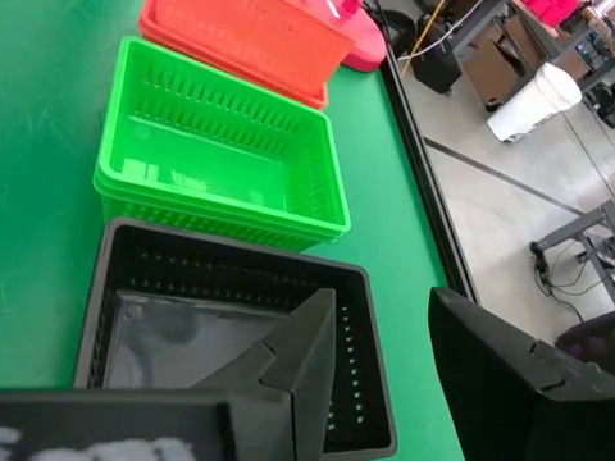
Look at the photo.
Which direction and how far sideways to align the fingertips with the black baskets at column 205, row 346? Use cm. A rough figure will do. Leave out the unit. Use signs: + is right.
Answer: -9
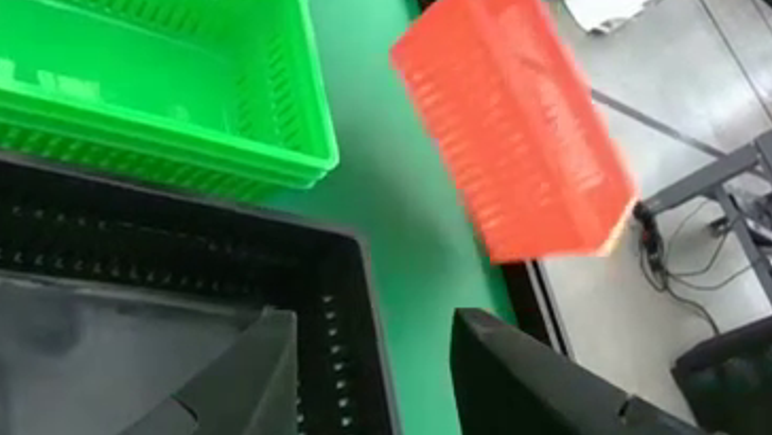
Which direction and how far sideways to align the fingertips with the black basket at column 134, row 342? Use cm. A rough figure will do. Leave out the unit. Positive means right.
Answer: -8
